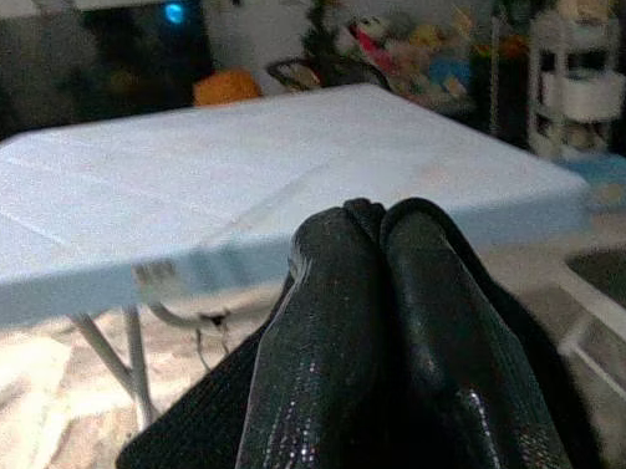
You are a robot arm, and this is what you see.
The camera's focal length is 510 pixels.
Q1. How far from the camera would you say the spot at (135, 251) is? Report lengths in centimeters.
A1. 37.9 centimeters, roughly.

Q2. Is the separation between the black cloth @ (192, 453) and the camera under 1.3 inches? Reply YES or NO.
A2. NO

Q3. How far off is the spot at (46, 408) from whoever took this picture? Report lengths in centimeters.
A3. About 129.0 centimeters from the camera.

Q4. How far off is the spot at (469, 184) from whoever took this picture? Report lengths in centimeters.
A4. That's 42.7 centimeters.

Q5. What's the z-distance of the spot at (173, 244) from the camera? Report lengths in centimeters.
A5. Somewhere near 38.5 centimeters.

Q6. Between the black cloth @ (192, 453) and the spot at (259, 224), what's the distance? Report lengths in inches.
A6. Around 12.8 inches.

